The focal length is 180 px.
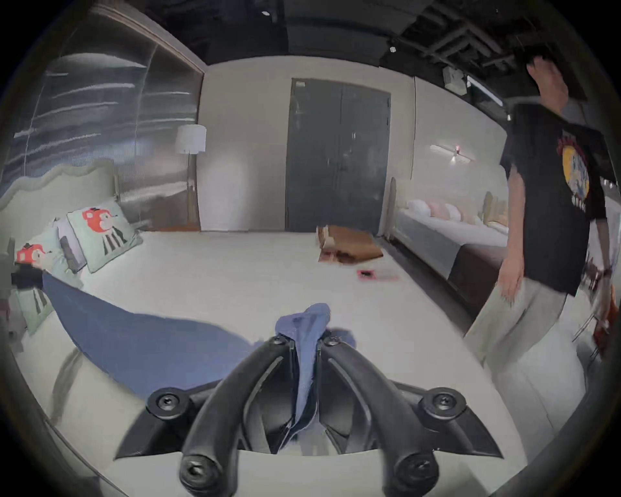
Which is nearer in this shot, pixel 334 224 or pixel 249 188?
pixel 249 188

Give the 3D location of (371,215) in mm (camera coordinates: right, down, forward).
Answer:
(932, -515, 2702)

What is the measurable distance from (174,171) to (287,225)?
1.765m

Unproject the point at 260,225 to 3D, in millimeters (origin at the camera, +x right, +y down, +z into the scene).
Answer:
(-732, -360, 2633)

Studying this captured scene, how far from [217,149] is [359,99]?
2145 millimetres

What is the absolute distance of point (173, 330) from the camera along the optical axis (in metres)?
0.308

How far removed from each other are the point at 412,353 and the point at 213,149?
2.940 metres

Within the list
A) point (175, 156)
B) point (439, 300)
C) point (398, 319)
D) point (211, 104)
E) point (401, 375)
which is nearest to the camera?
point (401, 375)

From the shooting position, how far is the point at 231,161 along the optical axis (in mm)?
2240

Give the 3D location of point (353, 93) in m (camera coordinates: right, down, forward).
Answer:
(0.607, -2.209, 1.950)

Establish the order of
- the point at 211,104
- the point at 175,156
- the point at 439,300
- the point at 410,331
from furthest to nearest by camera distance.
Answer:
the point at 211,104 > the point at 175,156 > the point at 439,300 > the point at 410,331

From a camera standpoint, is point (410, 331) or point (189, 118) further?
point (189, 118)

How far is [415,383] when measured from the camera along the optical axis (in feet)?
0.869

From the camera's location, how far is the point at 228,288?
53.9cm

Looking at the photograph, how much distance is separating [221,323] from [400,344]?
0.440 m

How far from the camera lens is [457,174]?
7.810 ft

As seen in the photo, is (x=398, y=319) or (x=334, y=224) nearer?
(x=398, y=319)

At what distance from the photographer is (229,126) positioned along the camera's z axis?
6.728 ft

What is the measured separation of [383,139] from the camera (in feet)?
7.331

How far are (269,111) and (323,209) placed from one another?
1623 mm

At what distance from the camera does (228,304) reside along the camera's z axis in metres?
0.469

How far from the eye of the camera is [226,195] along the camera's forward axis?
2406 millimetres

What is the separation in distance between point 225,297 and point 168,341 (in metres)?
0.231
